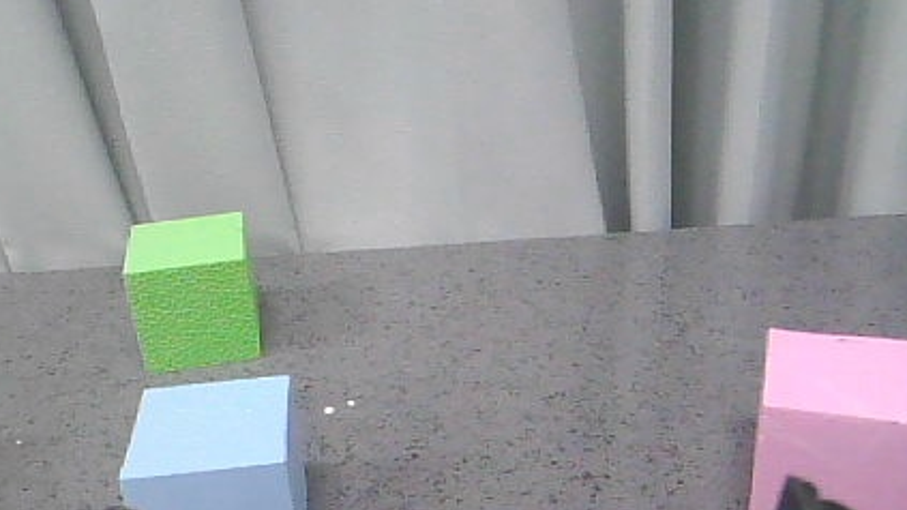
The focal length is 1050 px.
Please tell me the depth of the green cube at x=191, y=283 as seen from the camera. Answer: 53.5 cm.
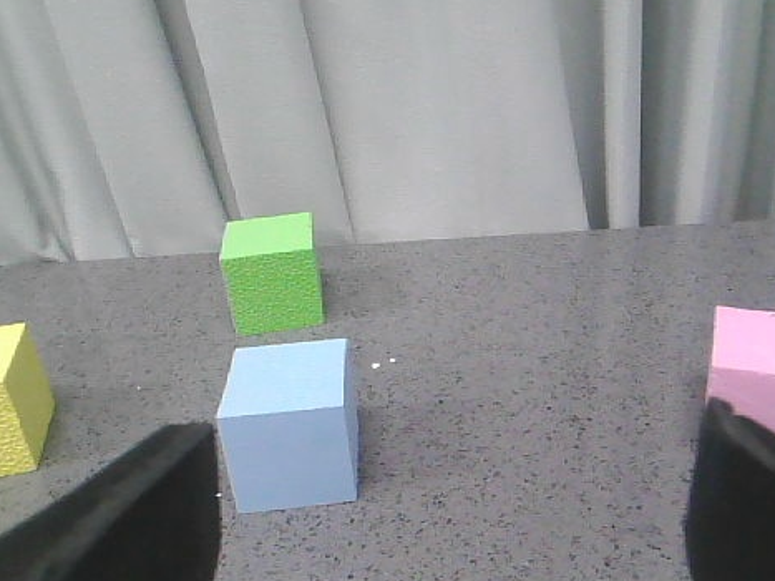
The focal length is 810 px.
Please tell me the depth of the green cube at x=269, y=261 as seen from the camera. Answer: 53.9 cm.
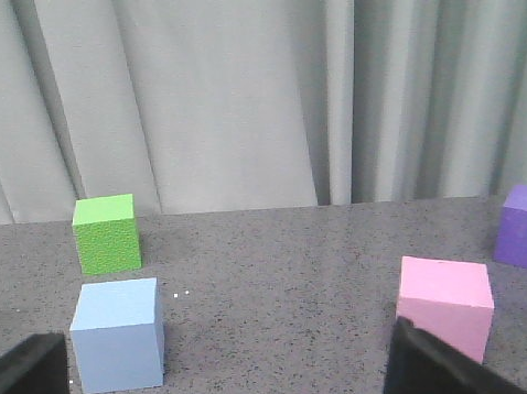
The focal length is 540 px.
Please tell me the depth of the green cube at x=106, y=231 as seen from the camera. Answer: 54.1 cm.
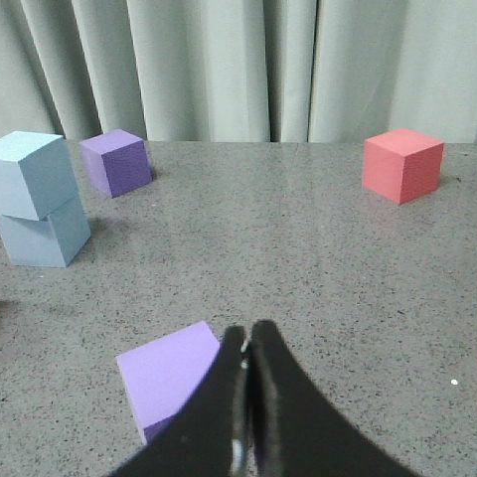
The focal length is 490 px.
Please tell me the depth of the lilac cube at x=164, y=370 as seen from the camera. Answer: 29.4 cm.
